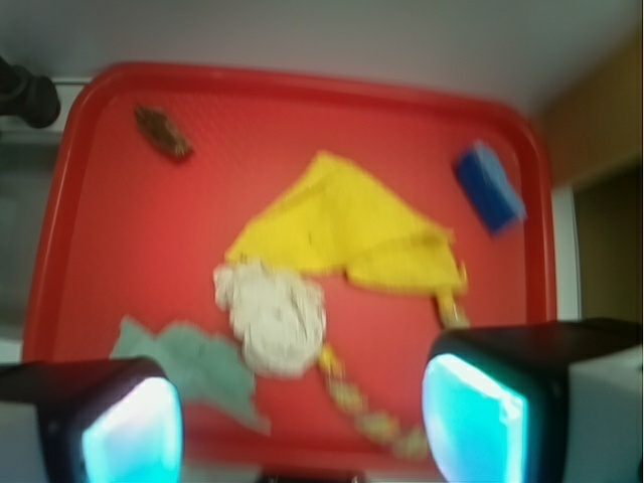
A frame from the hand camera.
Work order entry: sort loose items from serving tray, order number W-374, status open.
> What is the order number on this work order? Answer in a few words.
W-374
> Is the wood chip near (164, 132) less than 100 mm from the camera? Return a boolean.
false
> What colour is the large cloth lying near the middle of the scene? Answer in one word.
Yellow
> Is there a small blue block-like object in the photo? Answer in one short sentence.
Yes, there is a small blue block-like object at the upper right.
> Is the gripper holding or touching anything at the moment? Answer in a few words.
Nothing, it's empty
